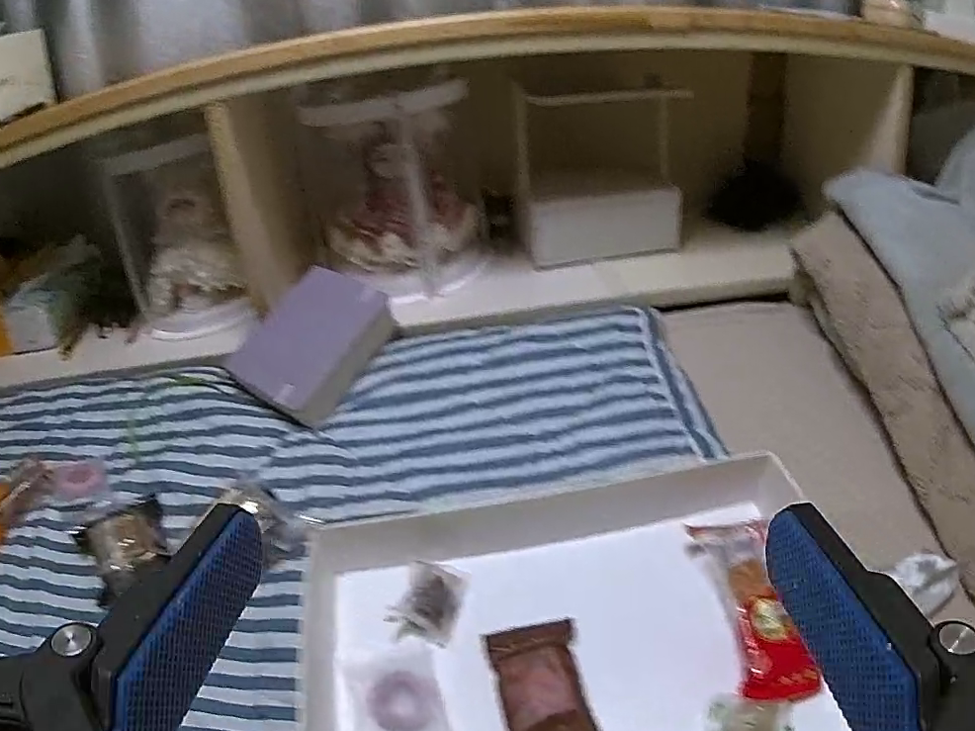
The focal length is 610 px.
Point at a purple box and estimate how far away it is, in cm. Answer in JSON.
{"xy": [311, 346], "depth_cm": 50.0}
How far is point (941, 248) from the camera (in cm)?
42.0
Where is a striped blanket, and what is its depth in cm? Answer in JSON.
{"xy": [575, 400], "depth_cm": 48.8}
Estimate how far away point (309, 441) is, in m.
0.463
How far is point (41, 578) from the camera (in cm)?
33.8
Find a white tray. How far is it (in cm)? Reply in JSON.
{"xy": [597, 556], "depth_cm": 37.3}
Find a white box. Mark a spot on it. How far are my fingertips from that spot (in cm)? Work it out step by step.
Where the fingertips would meet: pixel (516, 499), depth ≈ 12.9 cm
White box: pixel (585, 217), depth ≈ 63.0 cm
Forward = object depth − fingertip depth = 63.0 − 12.9 = 50.1 cm
Right of the fingertips ≈ 7.7 cm
Down from the fingertips ≈ -15.7 cm
Total distance = √(forward² + right² + down²) = √(50.1² + 7.7² + (-15.7)²) = 53.1 cm
